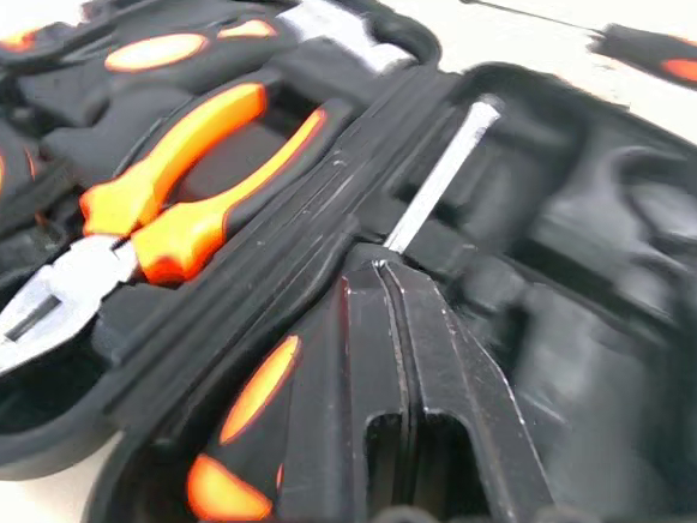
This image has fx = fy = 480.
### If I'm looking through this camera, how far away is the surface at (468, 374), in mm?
Approximately 63 millimetres.

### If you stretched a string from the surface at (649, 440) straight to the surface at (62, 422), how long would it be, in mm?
Approximately 166 millimetres.

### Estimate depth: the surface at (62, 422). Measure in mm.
Approximately 108 millimetres.

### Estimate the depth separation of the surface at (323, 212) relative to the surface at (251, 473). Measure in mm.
Approximately 58 millimetres.

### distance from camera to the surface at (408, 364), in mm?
Approximately 64 millimetres.

